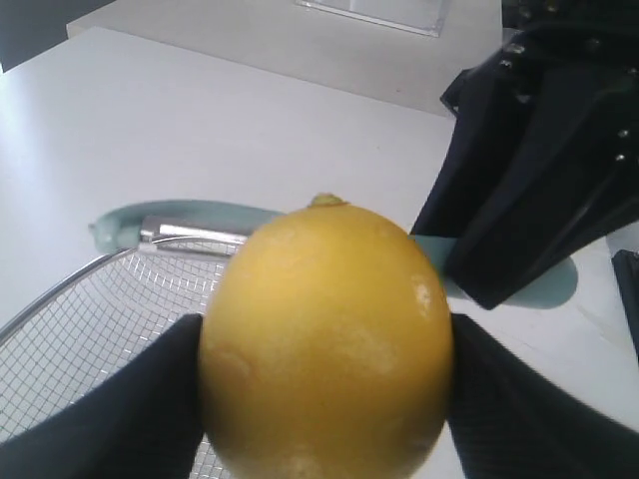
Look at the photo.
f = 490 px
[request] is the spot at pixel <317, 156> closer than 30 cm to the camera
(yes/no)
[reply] No
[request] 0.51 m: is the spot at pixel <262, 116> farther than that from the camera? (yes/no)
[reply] Yes
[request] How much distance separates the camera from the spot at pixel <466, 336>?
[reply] 10.1 cm
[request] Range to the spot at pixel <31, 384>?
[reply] 33.0 cm
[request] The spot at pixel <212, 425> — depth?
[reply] 9.7 cm
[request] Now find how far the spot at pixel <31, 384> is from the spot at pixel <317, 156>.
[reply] 37.6 cm
